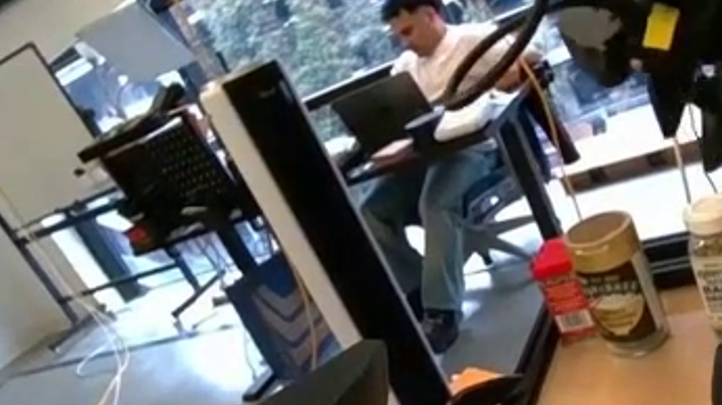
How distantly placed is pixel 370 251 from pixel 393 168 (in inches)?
30.18

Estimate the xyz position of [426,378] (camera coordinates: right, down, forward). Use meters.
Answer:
(0.146, 0.387, 1.454)

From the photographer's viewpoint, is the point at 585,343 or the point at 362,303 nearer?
the point at 585,343

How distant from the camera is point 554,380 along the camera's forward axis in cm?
54.9

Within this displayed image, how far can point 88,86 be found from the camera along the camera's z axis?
3944 millimetres

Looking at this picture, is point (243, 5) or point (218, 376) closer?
point (218, 376)

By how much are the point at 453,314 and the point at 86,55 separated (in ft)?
8.30

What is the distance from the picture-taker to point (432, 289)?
101.21 inches

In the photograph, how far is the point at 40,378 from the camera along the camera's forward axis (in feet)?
14.76

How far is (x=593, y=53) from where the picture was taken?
36.2cm

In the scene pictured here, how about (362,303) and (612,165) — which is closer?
(362,303)

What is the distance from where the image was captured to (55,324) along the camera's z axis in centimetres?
478.9

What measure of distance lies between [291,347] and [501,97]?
140.1 centimetres

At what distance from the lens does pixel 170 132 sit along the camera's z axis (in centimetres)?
234.7

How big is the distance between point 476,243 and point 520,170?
0.51 m

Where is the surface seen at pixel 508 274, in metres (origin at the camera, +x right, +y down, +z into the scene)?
(0.636, 0.310, 2.841)

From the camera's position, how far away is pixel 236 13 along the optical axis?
3.83 metres

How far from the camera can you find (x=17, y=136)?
12.818ft

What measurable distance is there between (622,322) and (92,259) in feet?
14.60

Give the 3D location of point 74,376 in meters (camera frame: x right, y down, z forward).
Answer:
(-1.675, 1.044, 4.233)

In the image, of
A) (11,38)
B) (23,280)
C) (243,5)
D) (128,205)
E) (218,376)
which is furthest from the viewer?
(23,280)

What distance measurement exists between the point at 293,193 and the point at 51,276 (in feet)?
12.72

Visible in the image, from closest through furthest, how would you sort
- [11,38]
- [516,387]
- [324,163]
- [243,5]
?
[516,387], [324,163], [243,5], [11,38]
